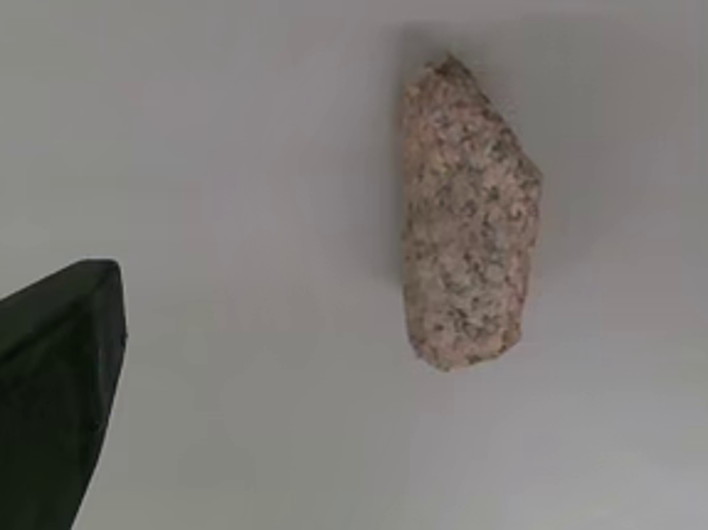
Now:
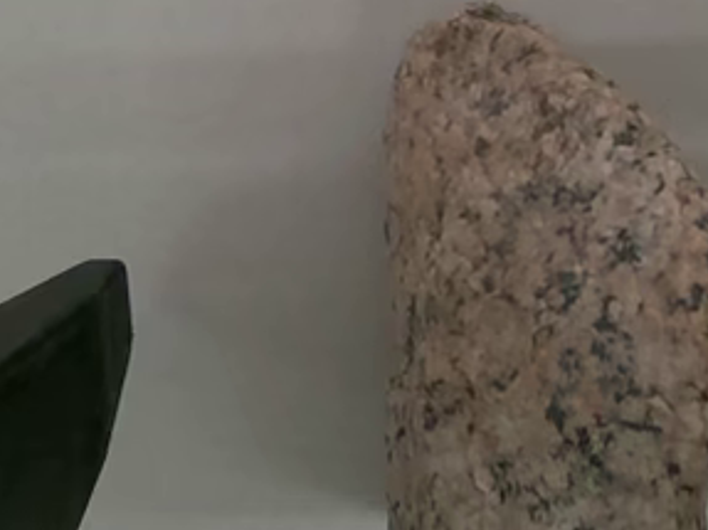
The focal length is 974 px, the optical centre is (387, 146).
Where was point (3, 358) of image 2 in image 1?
on the gripper
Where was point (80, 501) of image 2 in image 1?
on the gripper
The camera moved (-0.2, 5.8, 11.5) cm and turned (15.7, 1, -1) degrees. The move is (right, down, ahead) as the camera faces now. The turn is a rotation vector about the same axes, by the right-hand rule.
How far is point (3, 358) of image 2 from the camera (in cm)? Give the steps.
Same point in image 1: it moves with the camera, so can't triangulate
Depth ≈ 7.9 cm
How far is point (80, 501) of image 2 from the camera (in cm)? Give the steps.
Same point in image 1: it moves with the camera, so can't triangulate
Depth ≈ 9.4 cm
